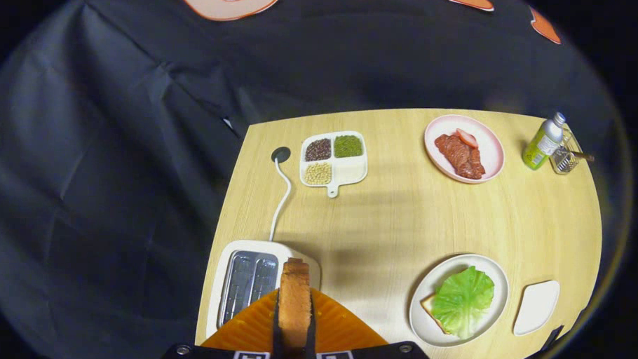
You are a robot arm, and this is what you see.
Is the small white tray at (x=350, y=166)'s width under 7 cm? no
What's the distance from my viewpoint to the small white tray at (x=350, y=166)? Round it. 49 cm
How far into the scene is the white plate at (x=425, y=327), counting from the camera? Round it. 29 cm
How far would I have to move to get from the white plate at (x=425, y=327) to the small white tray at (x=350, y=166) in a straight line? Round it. 41 cm
